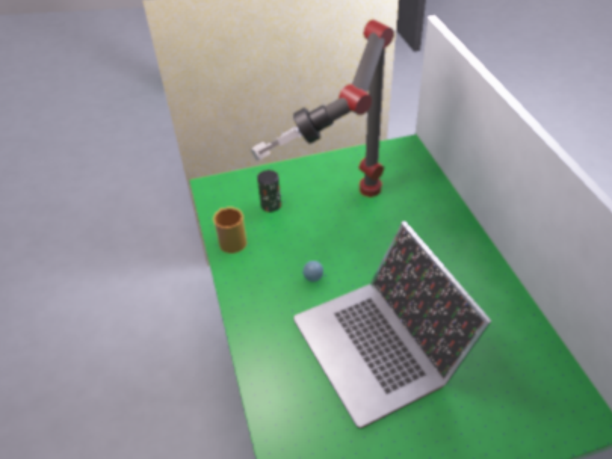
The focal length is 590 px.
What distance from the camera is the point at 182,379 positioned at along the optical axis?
2254 mm

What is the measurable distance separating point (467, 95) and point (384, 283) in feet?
1.919

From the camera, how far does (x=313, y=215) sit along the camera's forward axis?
1.798 metres

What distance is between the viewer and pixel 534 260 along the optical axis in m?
1.494

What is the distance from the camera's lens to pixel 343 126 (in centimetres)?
233.1

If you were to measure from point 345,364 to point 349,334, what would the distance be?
0.287ft

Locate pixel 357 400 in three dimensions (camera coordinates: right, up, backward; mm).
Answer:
(118, -393, -1341)

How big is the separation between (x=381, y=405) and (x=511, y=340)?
1.257ft

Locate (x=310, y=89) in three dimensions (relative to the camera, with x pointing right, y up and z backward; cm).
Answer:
(1.8, 51.1, -217.6)

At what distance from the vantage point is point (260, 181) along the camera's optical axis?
173.2cm

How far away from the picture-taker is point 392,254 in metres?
1.504

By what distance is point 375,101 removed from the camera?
1.611m

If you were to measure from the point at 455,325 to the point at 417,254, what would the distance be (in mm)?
199

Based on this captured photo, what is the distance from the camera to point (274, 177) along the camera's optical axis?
1.740m

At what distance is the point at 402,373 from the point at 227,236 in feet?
2.004

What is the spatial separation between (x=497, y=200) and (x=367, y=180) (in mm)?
401

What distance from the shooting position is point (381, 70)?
1547mm

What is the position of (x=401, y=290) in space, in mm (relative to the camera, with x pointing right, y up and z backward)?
(241, -154, -1477)
